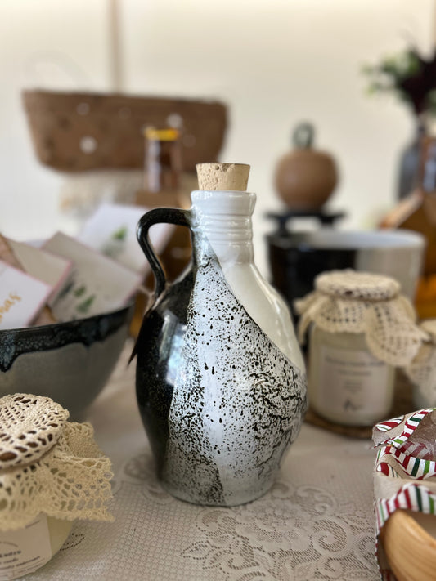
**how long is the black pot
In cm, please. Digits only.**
15.1

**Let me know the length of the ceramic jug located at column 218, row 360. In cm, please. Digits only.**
22.9

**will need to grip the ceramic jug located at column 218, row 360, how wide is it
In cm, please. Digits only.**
11.0

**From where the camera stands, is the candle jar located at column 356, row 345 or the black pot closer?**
candle jar

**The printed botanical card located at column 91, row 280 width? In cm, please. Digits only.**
8.4

